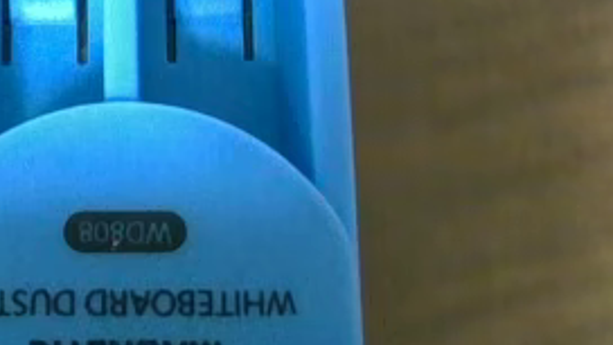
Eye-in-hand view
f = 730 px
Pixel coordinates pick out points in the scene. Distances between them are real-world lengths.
[INFO] Euclidean pixel 424,75–pixel 10,197: 2.6 in
[INFO] more distant of pixel 384,129 / pixel 316,28: pixel 384,129
[INFO] nearer of pixel 363,145 and pixel 10,197: pixel 10,197
[INFO] est. distance pixel 363,145 to pixel 600,210: 1.4 in
